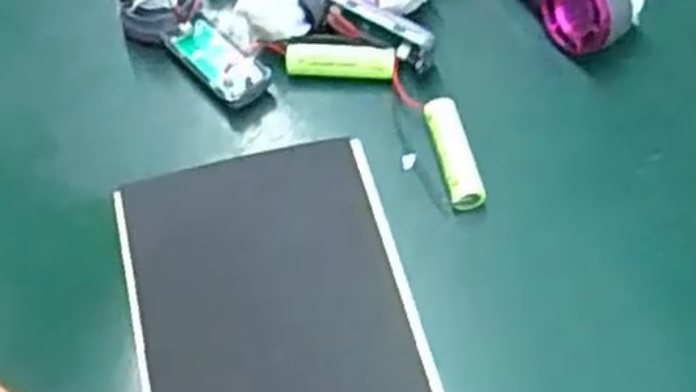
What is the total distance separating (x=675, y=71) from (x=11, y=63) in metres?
0.312

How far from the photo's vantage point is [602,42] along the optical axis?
42.0 centimetres

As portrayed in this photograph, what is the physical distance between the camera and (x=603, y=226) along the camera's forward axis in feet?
1.277

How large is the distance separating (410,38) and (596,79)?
88mm

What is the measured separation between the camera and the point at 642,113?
1.365ft

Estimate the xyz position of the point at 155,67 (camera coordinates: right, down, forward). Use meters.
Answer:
(-0.093, -0.062, 0.450)

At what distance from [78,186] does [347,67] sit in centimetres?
13.2

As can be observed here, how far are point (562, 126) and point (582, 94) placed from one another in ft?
0.065

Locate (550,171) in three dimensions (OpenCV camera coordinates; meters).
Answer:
(0.088, -0.011, 0.407)

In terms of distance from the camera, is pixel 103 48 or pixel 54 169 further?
pixel 103 48

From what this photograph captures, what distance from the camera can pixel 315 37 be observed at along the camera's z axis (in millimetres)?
430

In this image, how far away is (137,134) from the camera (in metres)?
0.427

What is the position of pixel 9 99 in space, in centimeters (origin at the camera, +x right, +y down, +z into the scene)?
(-16.0, -4.6, 44.0)

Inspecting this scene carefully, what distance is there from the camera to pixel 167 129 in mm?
426

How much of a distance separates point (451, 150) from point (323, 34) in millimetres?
85

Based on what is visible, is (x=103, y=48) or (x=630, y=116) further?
(x=103, y=48)

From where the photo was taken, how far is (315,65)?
43.0 cm

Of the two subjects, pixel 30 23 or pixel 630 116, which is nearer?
pixel 630 116

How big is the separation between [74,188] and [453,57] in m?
0.185

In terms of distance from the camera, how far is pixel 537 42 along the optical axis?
44.1 centimetres

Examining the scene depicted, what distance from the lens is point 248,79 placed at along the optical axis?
420 mm
